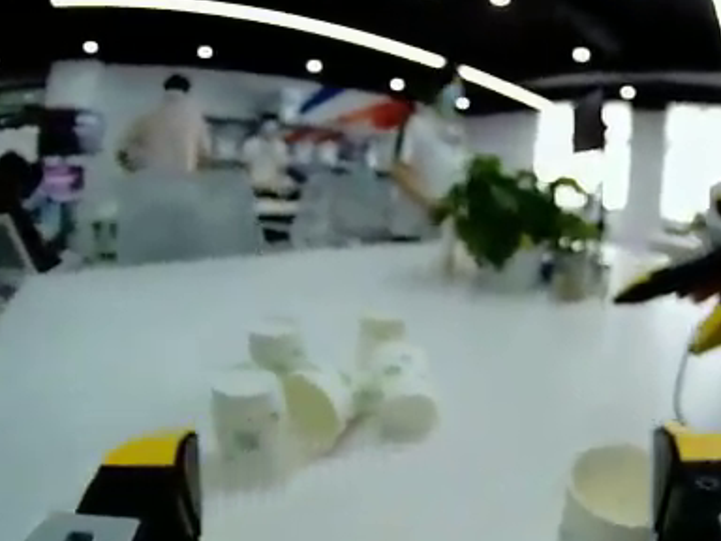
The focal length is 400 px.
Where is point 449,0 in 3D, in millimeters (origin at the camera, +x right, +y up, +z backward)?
(783, 2639, -3206)

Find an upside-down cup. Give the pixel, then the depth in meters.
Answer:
(246, 414), 0.261 meters

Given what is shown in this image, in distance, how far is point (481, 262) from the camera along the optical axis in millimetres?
899

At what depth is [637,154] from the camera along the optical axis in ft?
14.472

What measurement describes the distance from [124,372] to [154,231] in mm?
701

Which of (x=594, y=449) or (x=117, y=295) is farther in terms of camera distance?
(x=117, y=295)

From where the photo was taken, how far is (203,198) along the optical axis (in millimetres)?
1116

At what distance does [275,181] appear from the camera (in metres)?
4.315

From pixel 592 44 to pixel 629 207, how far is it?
2.351 meters

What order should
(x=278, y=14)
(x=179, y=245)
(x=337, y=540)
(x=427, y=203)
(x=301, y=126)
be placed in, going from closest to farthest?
1. (x=337, y=540)
2. (x=179, y=245)
3. (x=427, y=203)
4. (x=278, y=14)
5. (x=301, y=126)

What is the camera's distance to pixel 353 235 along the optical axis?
254.3 cm

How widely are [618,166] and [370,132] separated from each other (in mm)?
3673

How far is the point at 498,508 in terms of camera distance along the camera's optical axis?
24.7 cm

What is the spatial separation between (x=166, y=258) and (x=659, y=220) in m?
5.532

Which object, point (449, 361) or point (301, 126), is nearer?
point (449, 361)

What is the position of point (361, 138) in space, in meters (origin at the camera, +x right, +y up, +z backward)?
(-0.015, 1.937, -5.676)

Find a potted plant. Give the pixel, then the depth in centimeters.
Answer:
(509, 213), 78.0 centimeters

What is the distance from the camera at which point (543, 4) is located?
2878 mm

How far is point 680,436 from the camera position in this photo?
0.080 m
